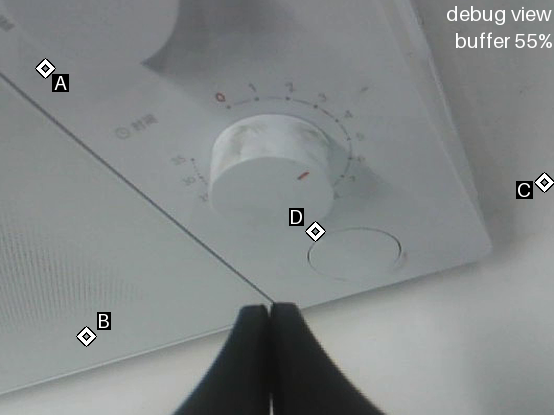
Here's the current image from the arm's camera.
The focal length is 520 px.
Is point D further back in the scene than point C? No.
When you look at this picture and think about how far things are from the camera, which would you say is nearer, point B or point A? point A
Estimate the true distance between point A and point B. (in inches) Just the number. 6.2
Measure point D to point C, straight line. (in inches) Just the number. 4.6
